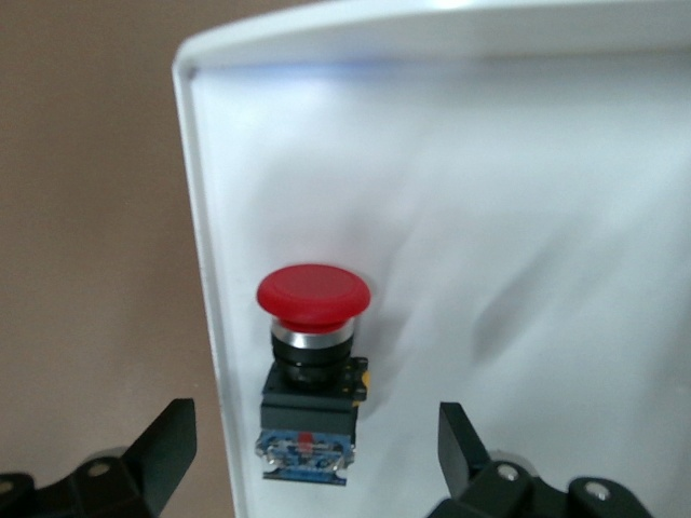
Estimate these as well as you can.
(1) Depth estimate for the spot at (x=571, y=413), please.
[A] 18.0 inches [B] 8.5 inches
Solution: [B]
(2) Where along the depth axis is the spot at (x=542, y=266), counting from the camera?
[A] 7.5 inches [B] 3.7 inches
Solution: [A]
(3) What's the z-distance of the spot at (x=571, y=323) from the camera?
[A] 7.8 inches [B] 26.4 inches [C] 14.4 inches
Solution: [A]
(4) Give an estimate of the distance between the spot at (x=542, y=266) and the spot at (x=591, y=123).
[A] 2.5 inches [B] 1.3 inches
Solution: [A]
